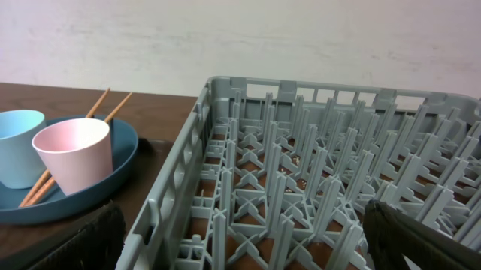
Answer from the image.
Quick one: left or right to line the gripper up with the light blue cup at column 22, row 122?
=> Left.
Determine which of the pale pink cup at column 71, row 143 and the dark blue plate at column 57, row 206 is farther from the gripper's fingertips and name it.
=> The pale pink cup.
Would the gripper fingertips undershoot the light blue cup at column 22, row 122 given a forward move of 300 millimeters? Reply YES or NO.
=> NO.
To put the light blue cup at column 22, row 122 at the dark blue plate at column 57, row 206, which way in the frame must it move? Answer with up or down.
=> Down.
